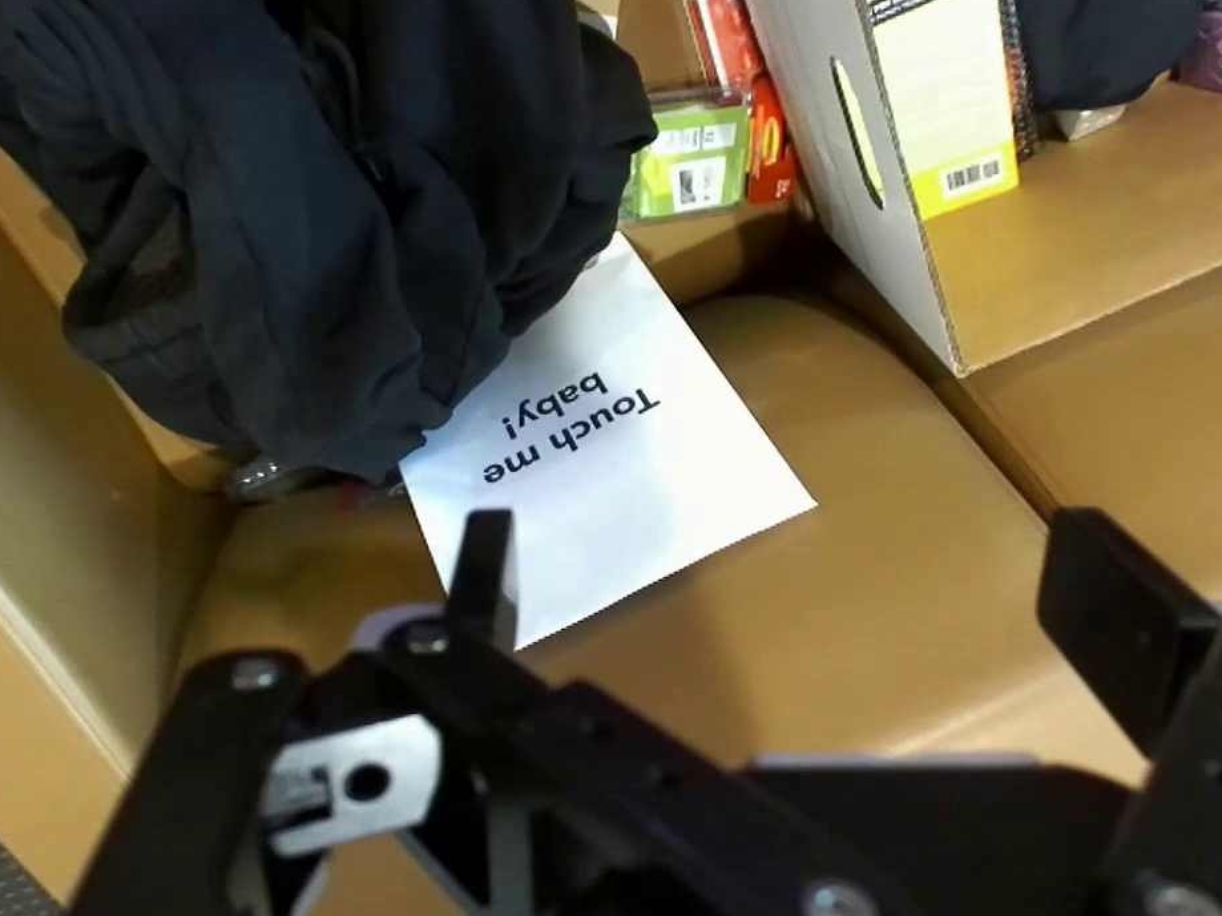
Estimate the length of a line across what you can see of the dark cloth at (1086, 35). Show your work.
True size ≈ 12.8 cm
Opposite edges: (1022, 44), (1197, 22)
Apparent size = √((1197 − 1022)² + (44 − 22)²) = 176 px
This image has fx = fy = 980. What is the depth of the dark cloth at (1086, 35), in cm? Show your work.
Depth = focal length × true size / apparent size = 980 × 12.8 / 176 = 71.3 cm
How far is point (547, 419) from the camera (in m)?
0.659
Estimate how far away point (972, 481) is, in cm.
58.3
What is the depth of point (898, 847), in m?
0.085
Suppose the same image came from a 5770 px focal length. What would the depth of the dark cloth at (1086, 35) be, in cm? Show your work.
Depth = focal length × true size / apparent size = 5770 × 12.8 / 176 = 419.6 cm
